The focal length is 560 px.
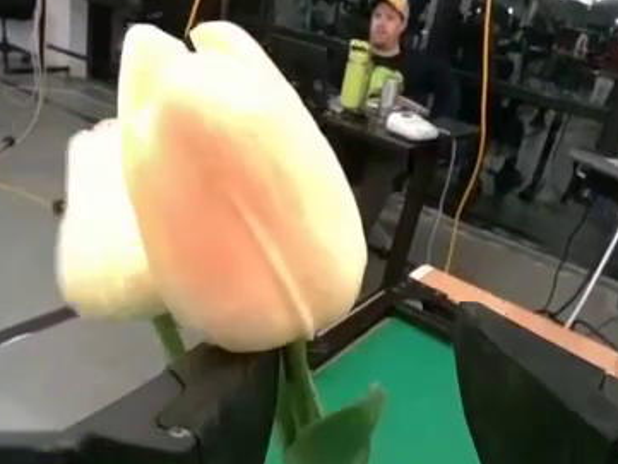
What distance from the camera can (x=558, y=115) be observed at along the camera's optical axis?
3236 millimetres

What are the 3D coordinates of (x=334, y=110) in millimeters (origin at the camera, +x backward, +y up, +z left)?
(-2163, 474, -101)

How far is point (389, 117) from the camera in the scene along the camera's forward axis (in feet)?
6.843

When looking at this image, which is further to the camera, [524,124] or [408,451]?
[524,124]

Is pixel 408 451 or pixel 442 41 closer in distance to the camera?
pixel 408 451

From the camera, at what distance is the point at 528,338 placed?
88 mm

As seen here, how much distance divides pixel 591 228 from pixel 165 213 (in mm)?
3501

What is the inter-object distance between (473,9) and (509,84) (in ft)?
1.609

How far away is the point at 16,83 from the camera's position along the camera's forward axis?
14.803 feet

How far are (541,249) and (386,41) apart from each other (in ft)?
5.669

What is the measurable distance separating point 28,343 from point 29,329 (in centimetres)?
7.9

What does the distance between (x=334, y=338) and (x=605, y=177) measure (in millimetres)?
750

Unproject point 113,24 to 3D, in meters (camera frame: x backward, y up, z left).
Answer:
(-4.572, 1.707, 1.606)

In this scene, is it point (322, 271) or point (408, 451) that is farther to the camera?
point (408, 451)

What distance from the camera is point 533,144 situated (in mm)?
3343

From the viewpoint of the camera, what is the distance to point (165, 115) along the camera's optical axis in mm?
80

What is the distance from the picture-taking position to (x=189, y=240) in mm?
82

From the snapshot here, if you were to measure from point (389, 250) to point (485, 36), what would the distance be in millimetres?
1497

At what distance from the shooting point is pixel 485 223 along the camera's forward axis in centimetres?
351.0

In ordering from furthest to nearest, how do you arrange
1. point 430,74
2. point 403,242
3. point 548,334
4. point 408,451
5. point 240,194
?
point 430,74, point 403,242, point 548,334, point 408,451, point 240,194

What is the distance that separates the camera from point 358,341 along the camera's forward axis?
23.94 inches

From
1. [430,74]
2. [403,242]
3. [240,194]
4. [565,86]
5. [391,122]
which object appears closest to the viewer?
[240,194]

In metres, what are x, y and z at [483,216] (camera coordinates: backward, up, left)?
(-3.533, 0.099, -1.120)
